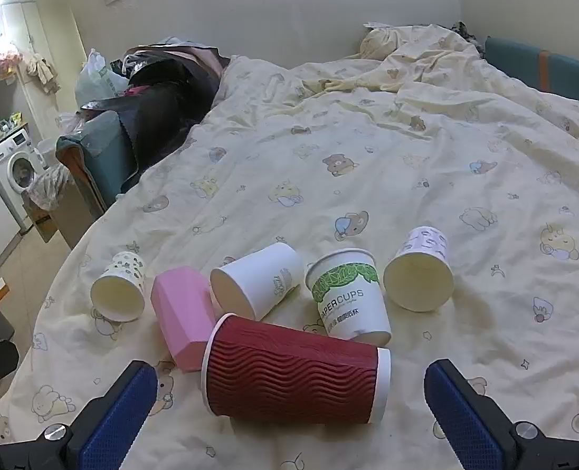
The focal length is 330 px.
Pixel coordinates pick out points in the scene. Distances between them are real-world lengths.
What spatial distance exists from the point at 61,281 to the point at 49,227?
0.785 meters

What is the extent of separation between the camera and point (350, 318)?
257 mm

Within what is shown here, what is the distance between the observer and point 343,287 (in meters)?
0.275

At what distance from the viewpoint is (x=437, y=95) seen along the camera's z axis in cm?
81.4

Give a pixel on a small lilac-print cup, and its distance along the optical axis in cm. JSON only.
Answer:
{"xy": [420, 269], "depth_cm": 28.4}

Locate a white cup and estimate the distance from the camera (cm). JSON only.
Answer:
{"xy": [259, 286], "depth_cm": 30.3}

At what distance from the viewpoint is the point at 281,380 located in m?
0.203

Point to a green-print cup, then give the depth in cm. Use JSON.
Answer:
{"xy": [120, 286], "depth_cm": 34.1}

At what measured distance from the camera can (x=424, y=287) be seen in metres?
0.289

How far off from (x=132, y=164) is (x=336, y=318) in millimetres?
643

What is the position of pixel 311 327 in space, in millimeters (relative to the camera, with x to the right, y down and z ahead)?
(22, 90, 309)

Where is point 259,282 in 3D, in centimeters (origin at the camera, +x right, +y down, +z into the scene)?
(-2.8, 4.5, 30.4)

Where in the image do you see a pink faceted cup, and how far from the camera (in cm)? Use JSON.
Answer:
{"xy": [182, 310], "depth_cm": 29.2}

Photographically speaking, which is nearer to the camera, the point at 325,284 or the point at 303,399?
the point at 303,399

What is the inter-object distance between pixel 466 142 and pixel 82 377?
735mm

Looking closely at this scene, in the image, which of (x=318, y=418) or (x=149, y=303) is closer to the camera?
(x=318, y=418)

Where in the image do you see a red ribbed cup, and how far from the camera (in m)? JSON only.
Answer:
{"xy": [299, 379], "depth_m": 0.203}

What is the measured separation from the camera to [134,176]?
69.1 cm

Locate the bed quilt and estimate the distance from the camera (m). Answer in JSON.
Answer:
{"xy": [489, 194], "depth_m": 0.411}

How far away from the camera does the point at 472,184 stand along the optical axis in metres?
0.438

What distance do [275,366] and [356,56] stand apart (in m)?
1.388

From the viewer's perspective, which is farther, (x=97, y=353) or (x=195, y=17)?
(x=195, y=17)

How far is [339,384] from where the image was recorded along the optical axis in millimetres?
200
